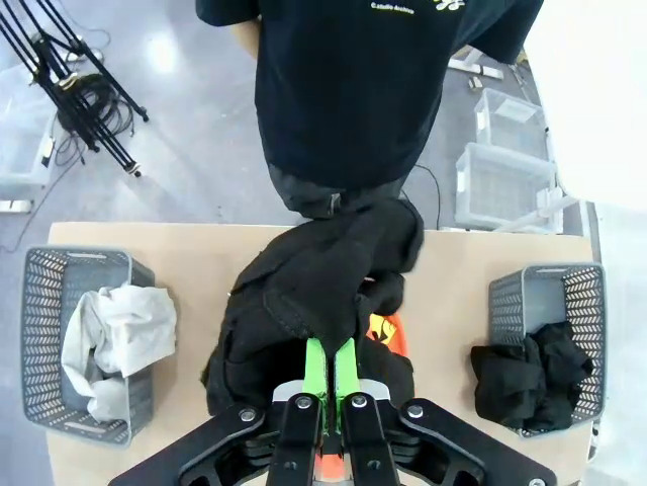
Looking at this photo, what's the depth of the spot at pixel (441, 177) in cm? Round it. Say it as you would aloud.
one hundred sixty-seven centimetres
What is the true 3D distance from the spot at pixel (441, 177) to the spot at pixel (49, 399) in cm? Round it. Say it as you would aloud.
one hundred seventy centimetres
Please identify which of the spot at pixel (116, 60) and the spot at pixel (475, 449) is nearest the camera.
the spot at pixel (475, 449)
